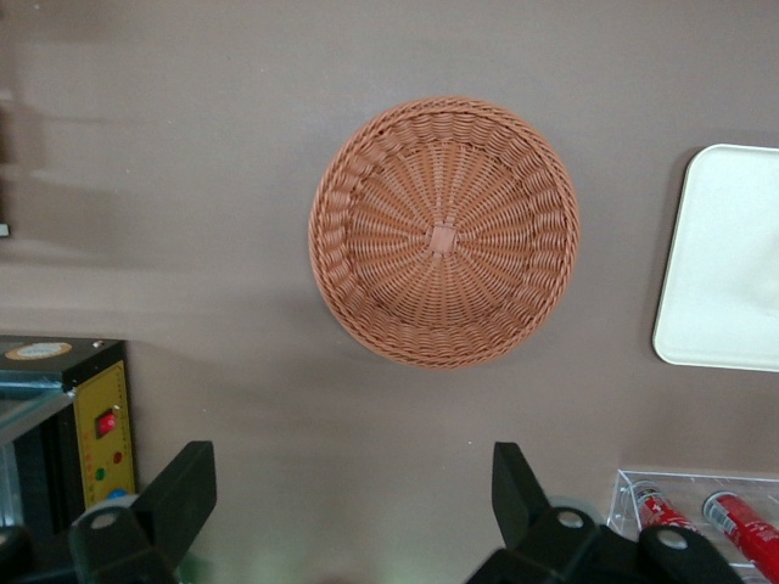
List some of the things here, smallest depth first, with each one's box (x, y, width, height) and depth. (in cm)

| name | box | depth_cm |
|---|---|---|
| black and yellow machine | [0, 336, 136, 202] | 48.8 |
| round wicker basket | [309, 97, 270, 272] | 55.2 |
| red soda can | [702, 492, 77, 92] | 55.7 |
| white rectangular tray | [654, 145, 125, 226] | 57.8 |
| red soda can | [626, 481, 73, 52] | 58.4 |
| clear plastic bin | [607, 470, 172, 114] | 62.2 |

